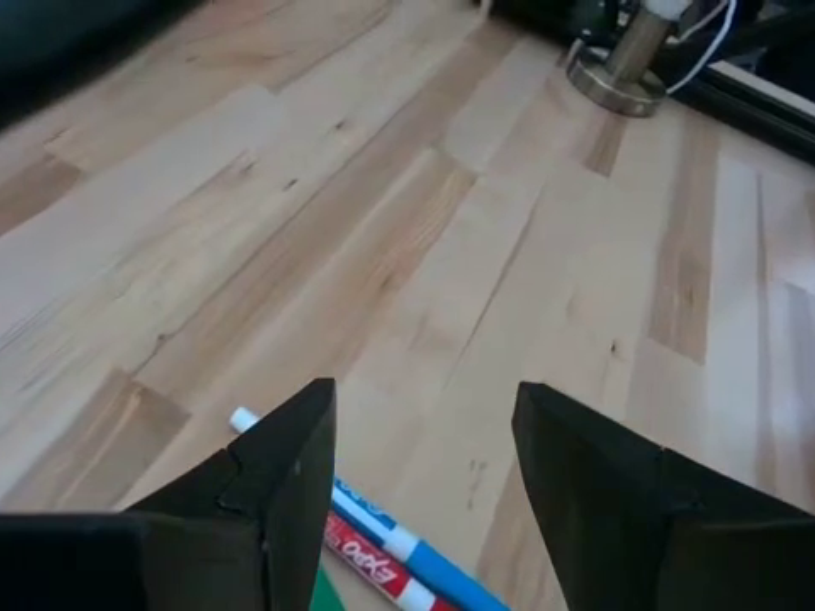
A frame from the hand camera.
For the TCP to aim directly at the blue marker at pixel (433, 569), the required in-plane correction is 10 millimeters right and 107 millimeters down.
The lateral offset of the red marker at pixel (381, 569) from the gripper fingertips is 10 millimeters left.
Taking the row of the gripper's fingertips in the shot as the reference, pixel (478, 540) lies below it.
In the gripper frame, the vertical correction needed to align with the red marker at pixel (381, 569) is 106 millimeters down.
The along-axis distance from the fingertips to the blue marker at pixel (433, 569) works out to 64 millimeters.
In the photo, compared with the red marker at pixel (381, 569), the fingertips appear higher.
